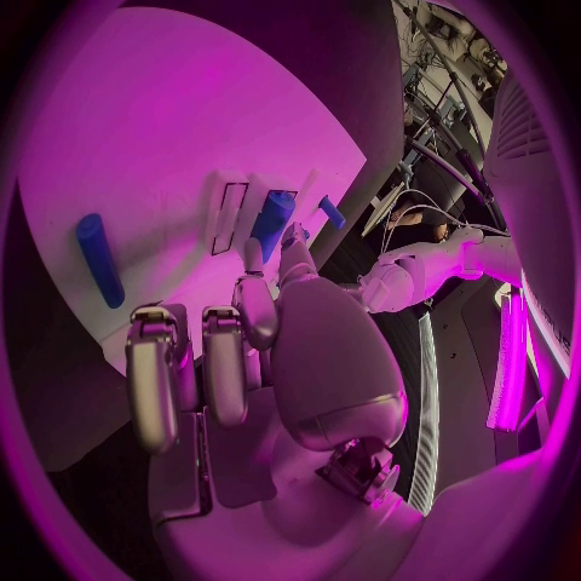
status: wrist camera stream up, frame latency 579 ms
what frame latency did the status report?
The reported frame latency is 579 ms.
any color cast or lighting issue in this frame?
Strong magenta tint, dark edges
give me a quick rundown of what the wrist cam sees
A metallic robot hand reaches over a pale table surface holding a few blue pieces and white holders with dark outlines. Another robot arm and part of a robot body are on the right, with cables and equipment in the background. The view is round, with a strong magenta tint.
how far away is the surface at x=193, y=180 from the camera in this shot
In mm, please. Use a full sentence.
The surface at x=193, y=180 appears at a camera distance of 83 mm.
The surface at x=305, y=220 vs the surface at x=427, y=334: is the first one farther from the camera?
No.
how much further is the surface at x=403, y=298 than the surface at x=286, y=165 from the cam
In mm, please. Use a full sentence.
From the camera, the surface at x=403, y=298 is more distant than the surface at x=286, y=165 by 163 mm.
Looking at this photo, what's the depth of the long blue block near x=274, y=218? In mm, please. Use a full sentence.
Looking through the camera, the long blue block near x=274, y=218 is about 127 mm away.
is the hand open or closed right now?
Partly open, fingers curled
